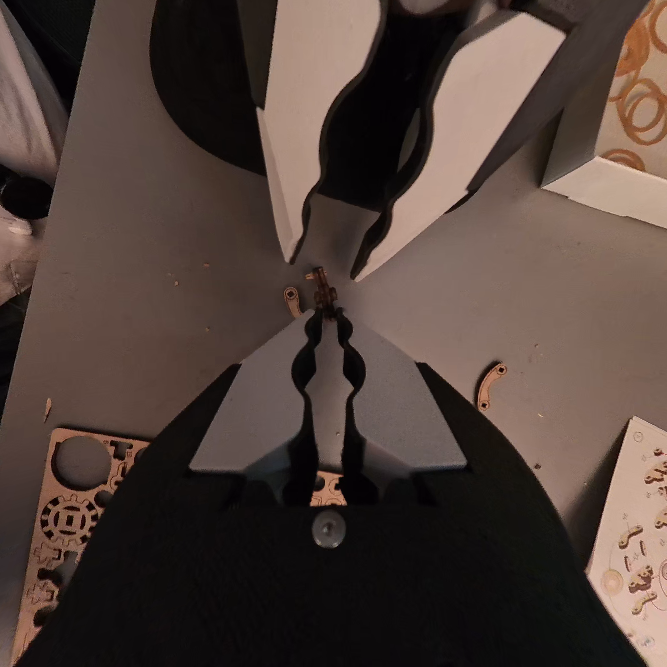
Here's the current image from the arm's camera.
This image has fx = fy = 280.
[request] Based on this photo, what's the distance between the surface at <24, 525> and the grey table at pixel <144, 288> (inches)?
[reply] 5.9 inches.
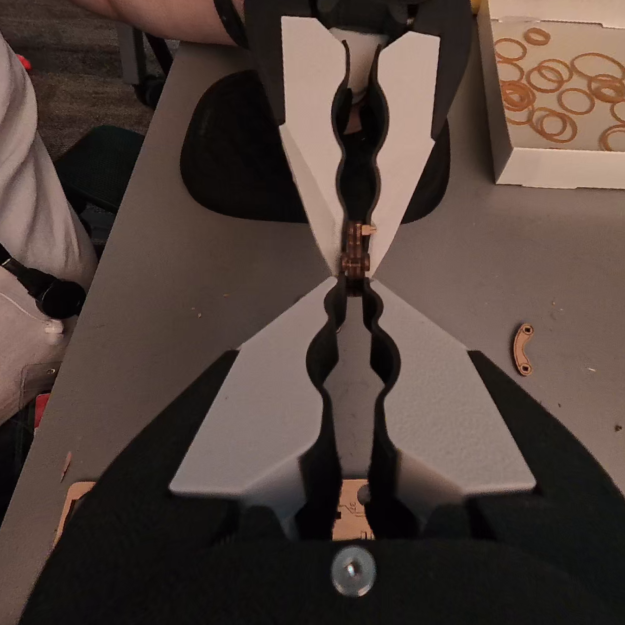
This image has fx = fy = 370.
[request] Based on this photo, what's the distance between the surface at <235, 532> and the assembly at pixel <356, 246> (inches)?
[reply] 4.2 inches.
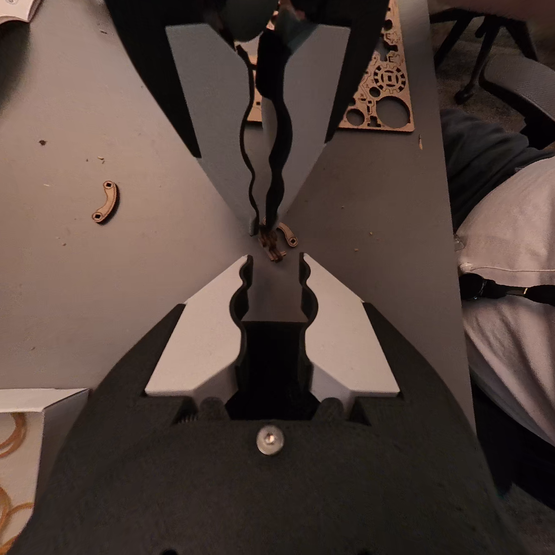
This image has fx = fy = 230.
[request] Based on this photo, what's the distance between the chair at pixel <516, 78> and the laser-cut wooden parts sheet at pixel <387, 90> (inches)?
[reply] 14.5 inches.
